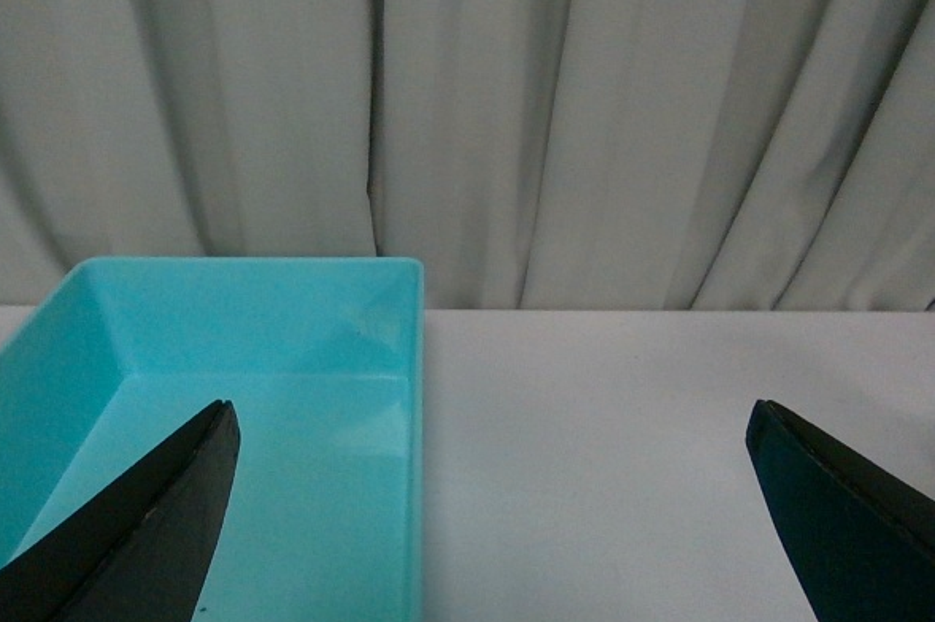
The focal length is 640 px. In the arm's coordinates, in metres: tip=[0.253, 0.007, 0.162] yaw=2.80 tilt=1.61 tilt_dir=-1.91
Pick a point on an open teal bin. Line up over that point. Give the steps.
Open teal bin: at (13, 405)
Where the gripper would land: below the image
Gap right in the image ≈ -0.249 m
Gap up in the image ≈ 0.213 m
Image right, in the arm's axes = (cos(yaw), sin(yaw)) = (cos(2.80), sin(2.80)) = (-0.942, 0.335)
Image up, in the arm's axes = (-sin(yaw), cos(yaw)) = (-0.335, -0.942)
Move = gap right × image right + gap up × image up = -0.249 × (-0.942, 0.335) + 0.213 × (-0.335, -0.942) = (0.163, -0.284) m
Target = tip + move = (0.253, 0.007) + (0.163, -0.284) = (0.416, -0.277) m
Distance to move = √(0.163² + (-0.284)²) = 0.327 m
Lined up already (within 0.02 m)? 0.327 ≥ 0.02, so no
